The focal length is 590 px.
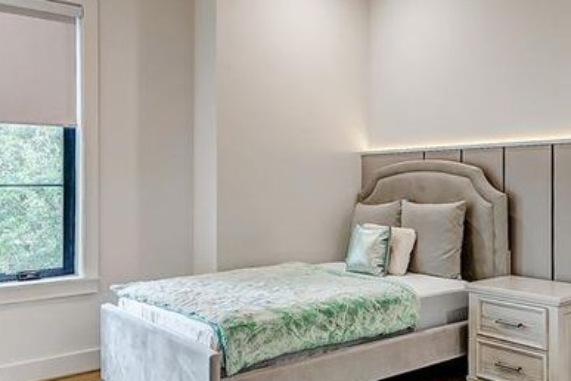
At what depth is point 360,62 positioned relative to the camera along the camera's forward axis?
16.5ft

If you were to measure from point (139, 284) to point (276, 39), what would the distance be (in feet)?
6.86

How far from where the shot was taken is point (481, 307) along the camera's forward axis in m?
3.33

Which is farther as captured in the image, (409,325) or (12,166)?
(12,166)

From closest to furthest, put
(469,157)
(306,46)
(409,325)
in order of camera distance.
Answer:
(409,325), (469,157), (306,46)

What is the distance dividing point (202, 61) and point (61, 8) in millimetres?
957

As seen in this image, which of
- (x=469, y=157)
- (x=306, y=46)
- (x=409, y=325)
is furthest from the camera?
(x=306, y=46)

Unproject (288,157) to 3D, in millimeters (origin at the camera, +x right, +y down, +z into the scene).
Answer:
(57, -261, 4629)

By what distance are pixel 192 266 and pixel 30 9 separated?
6.61 feet

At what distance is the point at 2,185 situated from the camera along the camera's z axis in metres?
3.99

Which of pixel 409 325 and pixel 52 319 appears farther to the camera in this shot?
pixel 52 319

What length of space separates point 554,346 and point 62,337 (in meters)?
3.04

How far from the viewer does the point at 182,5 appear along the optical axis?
14.8 ft

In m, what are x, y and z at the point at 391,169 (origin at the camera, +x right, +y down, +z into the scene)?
(0.87, -0.17, 4.61)

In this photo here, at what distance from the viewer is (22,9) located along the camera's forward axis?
12.9 feet

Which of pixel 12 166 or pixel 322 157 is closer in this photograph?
pixel 12 166

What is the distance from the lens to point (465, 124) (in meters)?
4.17

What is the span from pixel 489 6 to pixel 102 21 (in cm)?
267

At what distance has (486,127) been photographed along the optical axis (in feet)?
13.2

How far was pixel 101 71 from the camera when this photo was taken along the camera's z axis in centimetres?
418

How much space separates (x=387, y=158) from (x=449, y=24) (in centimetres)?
116

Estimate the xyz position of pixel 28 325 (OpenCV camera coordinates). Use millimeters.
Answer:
(-1546, 835, 3947)

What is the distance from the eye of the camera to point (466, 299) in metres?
3.59
